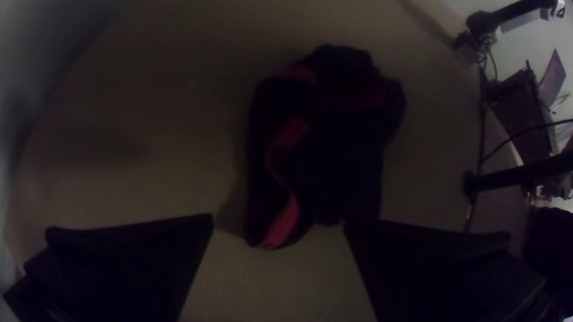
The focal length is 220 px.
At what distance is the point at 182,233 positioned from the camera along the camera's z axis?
2.89 inches

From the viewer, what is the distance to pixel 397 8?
0.387 meters

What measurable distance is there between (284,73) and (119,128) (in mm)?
228

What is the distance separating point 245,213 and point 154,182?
11.8 cm

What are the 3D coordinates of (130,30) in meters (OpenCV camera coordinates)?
(-0.273, -0.233, 0.274)

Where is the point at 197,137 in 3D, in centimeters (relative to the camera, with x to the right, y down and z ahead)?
(-10.7, -2.9, 25.4)

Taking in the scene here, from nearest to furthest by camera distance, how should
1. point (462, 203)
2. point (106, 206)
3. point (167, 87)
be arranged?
point (106, 206) → point (167, 87) → point (462, 203)

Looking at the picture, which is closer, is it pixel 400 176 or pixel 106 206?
pixel 106 206

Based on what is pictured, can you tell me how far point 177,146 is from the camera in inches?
9.77

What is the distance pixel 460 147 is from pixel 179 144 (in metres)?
0.456

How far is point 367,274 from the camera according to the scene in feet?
0.262

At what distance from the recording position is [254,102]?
0.816 feet

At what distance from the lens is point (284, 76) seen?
22.6 centimetres

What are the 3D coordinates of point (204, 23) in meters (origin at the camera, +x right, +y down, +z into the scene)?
(-0.130, -0.224, 0.295)

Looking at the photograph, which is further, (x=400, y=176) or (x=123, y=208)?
(x=400, y=176)

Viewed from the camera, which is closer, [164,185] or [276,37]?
[164,185]

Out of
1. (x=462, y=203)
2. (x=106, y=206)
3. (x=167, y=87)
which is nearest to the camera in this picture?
(x=106, y=206)

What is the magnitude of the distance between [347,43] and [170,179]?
332 mm

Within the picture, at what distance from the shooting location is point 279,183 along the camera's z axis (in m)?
0.232

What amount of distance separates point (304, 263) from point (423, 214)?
0.622ft

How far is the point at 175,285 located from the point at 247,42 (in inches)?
12.58

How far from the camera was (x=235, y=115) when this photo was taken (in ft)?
0.878

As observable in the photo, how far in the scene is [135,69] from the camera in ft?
0.855
